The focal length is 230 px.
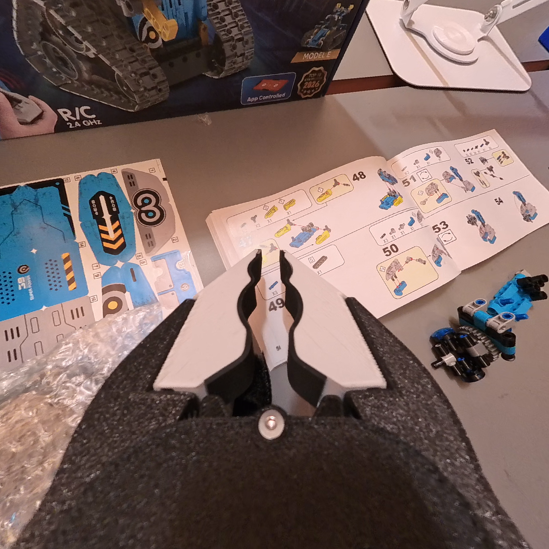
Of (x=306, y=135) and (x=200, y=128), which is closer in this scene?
(x=200, y=128)

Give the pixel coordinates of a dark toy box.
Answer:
(166, 53)

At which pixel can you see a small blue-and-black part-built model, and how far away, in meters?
[488, 324], 0.162 meters

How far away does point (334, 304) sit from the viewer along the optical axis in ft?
0.30

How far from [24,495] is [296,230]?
19.3cm

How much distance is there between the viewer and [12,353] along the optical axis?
5.44 inches

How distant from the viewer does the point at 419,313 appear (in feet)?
0.64

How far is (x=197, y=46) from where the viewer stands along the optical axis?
164 mm

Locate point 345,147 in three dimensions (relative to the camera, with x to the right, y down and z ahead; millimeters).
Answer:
(72, -129, 236)

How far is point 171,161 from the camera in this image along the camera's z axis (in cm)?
19.6

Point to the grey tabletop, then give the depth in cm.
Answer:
(267, 142), 22.0 cm

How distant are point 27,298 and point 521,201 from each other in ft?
1.48

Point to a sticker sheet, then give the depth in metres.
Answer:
[82, 243], 0.164 metres

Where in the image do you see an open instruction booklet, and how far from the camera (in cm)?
[386, 220], 19.2 cm

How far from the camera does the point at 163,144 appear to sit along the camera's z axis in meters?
0.20

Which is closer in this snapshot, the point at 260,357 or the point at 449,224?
the point at 260,357

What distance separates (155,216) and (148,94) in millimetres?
97

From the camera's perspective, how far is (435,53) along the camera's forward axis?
30.9 centimetres

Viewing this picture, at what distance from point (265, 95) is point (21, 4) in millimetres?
163

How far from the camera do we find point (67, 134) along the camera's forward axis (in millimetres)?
187

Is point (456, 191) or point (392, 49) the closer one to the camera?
point (456, 191)

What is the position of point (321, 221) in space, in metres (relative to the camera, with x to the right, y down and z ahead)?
(0.038, -0.044, 0.190)
